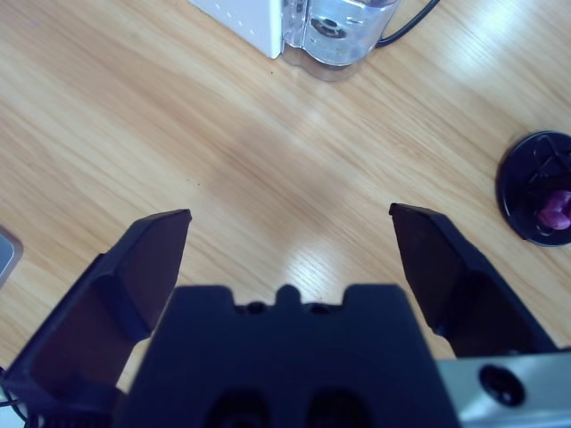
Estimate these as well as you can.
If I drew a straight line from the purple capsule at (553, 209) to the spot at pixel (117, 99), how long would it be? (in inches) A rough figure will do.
15in

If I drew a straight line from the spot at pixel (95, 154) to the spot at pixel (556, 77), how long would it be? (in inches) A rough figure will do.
18in

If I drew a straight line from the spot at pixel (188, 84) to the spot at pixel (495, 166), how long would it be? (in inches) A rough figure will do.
12in

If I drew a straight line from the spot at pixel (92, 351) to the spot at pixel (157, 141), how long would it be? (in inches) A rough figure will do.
8in

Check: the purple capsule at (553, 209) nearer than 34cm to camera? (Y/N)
Y

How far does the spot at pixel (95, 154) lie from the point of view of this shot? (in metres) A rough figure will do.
0.24m

